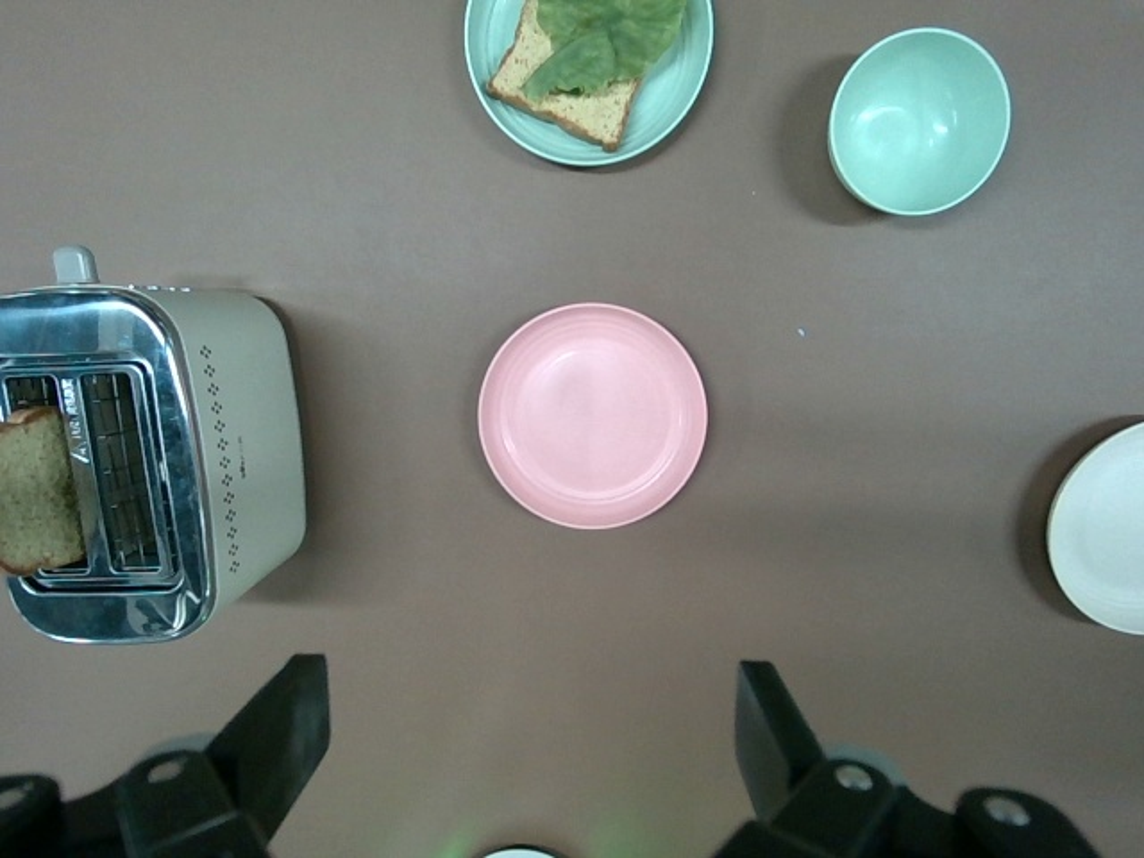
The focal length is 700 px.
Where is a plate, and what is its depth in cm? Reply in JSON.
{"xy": [594, 403], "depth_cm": 62.6}
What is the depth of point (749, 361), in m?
0.615
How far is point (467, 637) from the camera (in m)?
0.671
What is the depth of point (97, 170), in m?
0.607
